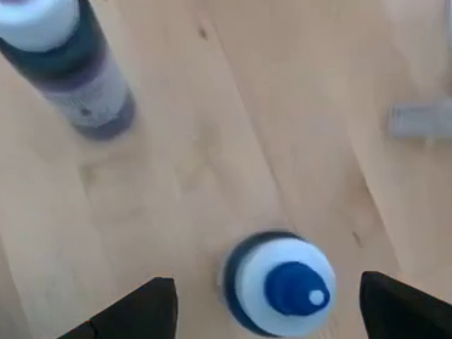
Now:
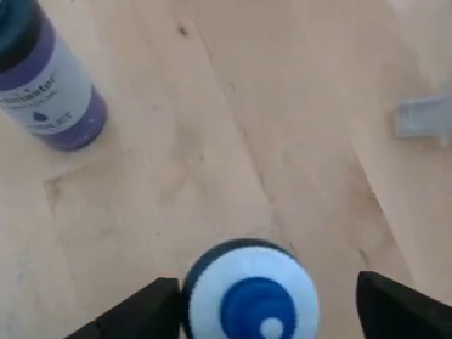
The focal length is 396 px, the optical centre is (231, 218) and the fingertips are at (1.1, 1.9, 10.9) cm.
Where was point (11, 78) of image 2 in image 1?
[72, 83]
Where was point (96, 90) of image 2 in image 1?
[129, 88]
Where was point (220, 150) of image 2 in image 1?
[236, 143]
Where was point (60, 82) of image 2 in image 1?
[107, 85]
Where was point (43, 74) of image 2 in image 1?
[96, 80]
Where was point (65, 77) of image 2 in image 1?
[111, 80]
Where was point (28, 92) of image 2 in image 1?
[82, 94]
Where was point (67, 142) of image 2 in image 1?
[101, 133]
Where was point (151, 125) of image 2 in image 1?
[174, 119]
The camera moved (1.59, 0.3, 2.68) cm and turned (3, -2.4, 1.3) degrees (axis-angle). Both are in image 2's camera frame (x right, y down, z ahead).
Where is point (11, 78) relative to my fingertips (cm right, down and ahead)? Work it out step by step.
Match in image 1: (72, 83)
Lens distortion: small
Corrected for the turn = (72, 83) rotated by (-3, 2.4, -1.3) degrees = (91, 111)
Parallax in x = 91 − 11 = 80 px
Pixels from centre = 91 − 231 = -140 px
Depth = (focal length × move right − pixels from centre × move ahead) ÷ parallax = (396 × 1.59 − (-140) × 2.68) ÷ 80 = (629.64 − (-375.2)) ÷ 80 = 1004.84 ÷ 80 = 12.6 cm
Right of the camera = (x − centre x) × depth ÷ focal length = (11 − 231) × 12.6 ÷ 396 = -7.0 cm
Down from the camera = (y − centre y) × depth ÷ focal length = (78 − 218) × 12.6 ÷ 396 = -4.5 cm
From the fingertips = (right, down, depth) − fingertips = (-7.0, -4.5, 12.6) − (1.1, 1.9, 10.9) = (-8.1, -6.4, 1.7) cm
Between the fingers? no
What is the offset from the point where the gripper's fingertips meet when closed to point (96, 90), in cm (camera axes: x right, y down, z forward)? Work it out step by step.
Match in image 1: (129, 88)
Lens distortion: small
Corrected for the turn = (129, 88) rotated by (-3, 2.4, -1.3) degrees = (145, 114)
Parallax in x = 145 − 96 = 49 px
Pixels from centre = 145 − 231 = -86 px
Depth = (focal length × move right − pixels from centre × move ahead) ÷ parallax = (396 × 1.59 − (-86) × 2.68) ÷ 49 = (629.64 − (-230.48)) ÷ 49 = 860.12 ÷ 49 = 17.6 cm
Right of the camera = (x − centre x) × depth ÷ focal length = (96 − 231) × 17.6 ÷ 396 = -6.0 cm
Down from the camera = (y − centre y) × depth ÷ focal length = (90 − 218) × 17.6 ÷ 396 = -5.7 cm
From the fingertips = (right, down, depth) − fingertips = (-6.0, -5.7, 17.6) − (1.1, 1.9, 10.9) = (-7.1, -7.6, 6.7) cm
Between the fingers? no
